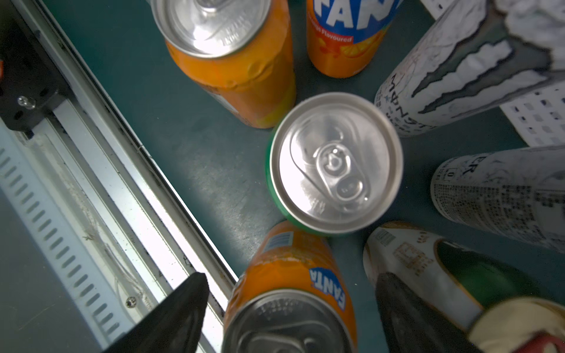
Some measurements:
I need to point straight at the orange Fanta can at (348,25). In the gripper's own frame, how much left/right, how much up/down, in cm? 3.7 cm to the right, then 11.0 cm up.
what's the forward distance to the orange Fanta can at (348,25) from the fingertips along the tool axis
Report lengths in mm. 89 mm.
